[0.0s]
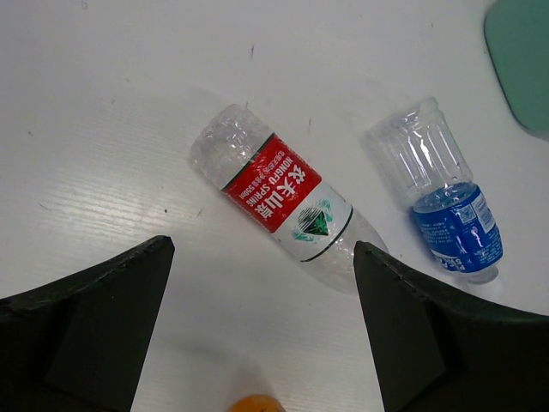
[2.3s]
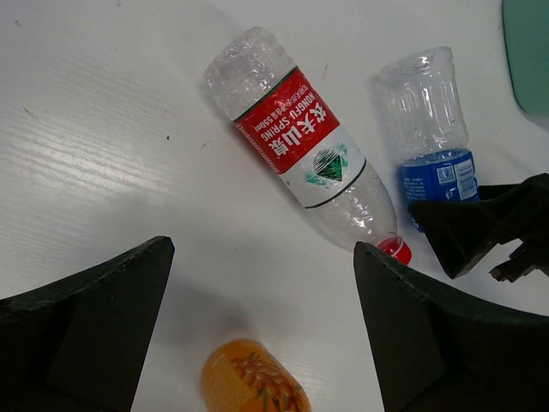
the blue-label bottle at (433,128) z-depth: 31.9cm
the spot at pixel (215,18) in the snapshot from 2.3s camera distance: 26.4cm
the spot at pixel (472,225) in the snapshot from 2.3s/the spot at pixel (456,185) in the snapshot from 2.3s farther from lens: The spot at pixel (456,185) in the snapshot from 2.3s
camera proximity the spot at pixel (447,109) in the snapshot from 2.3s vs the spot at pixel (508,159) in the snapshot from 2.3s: The spot at pixel (447,109) in the snapshot from 2.3s
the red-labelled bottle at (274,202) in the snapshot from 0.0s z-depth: 24.5cm
